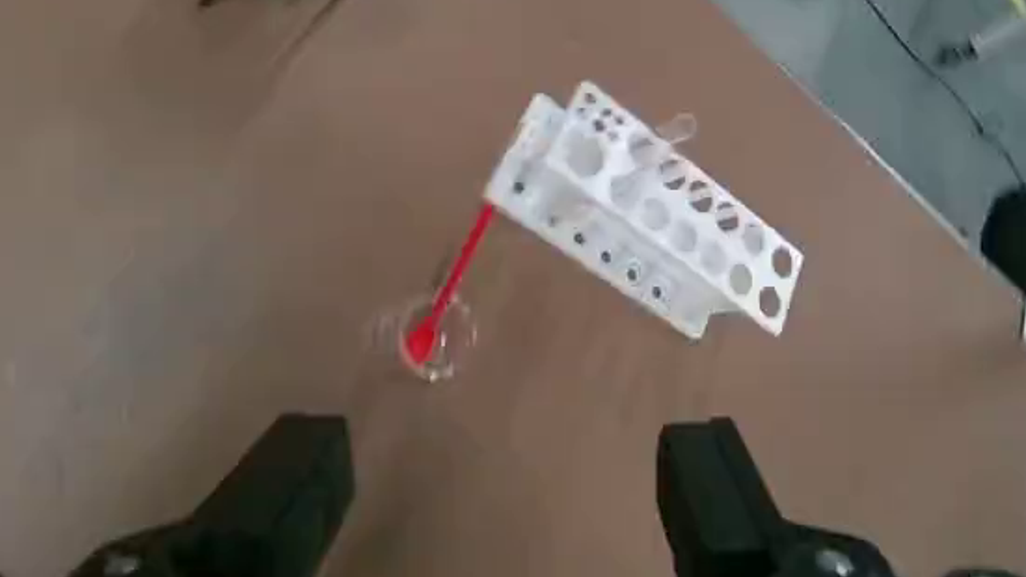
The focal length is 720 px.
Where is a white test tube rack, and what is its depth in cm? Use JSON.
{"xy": [585, 177], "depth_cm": 45.6}
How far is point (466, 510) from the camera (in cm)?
47.0
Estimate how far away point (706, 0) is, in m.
0.69
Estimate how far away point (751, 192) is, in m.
0.67
